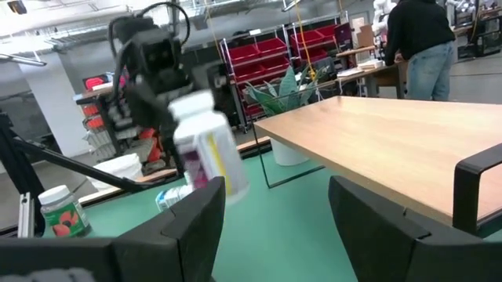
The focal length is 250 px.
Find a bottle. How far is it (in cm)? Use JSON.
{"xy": [202, 137], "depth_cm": 27.5}
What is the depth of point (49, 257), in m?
0.04
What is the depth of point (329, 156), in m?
0.26
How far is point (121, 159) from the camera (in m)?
2.27
